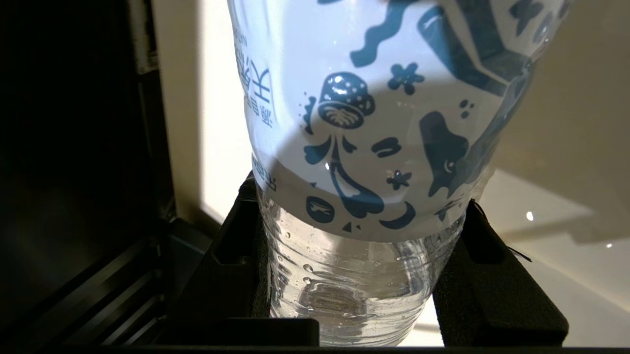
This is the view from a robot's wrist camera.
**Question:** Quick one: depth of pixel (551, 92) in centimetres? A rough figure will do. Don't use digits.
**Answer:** Twelve centimetres.

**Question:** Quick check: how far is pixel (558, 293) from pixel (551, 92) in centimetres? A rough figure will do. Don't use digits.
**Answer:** Ten centimetres.

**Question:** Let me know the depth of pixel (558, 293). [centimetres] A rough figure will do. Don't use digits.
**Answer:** Sixteen centimetres.

